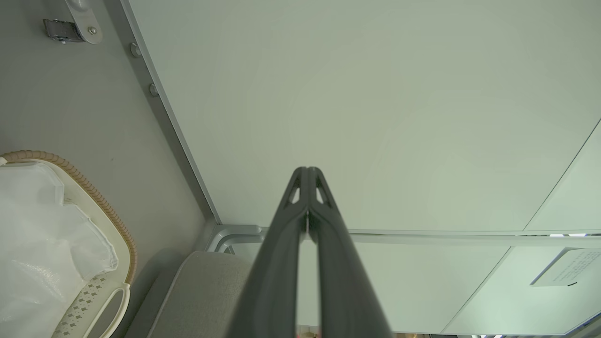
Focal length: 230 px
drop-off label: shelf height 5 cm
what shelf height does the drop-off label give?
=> the label gives a shelf height of 5 cm.
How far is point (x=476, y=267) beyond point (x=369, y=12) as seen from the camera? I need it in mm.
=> My estimate is 471 mm.
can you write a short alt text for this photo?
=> a gripper's dark fingers point toward pale panels, with a lined basket off to the left.
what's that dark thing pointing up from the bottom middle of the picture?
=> the gripper's fingers
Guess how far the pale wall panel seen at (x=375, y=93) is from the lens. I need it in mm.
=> The pale wall panel seen at (x=375, y=93) sits about 544 mm away.
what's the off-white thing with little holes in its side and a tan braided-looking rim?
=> it looks like a plastic basket with a white liner inside.
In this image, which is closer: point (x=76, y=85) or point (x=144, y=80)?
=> The closer one is point (x=76, y=85).
